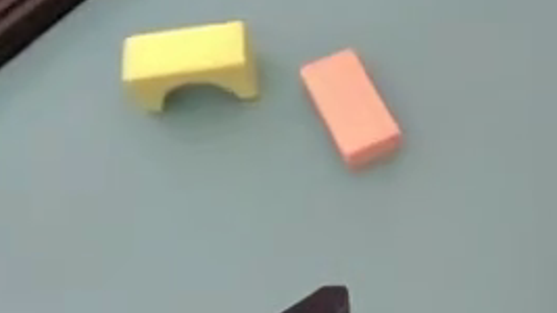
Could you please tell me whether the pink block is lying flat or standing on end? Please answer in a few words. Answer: Lying flat
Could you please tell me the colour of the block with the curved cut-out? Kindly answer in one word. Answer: Yellow
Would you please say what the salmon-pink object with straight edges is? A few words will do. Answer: A rectangular toy block
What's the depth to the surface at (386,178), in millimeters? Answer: 331
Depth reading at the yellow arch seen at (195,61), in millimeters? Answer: 356
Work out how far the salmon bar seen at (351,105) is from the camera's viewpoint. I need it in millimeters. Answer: 339
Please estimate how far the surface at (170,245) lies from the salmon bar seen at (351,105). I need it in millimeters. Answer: 110
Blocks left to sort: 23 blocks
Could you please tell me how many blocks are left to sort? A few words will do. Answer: 23 blocks
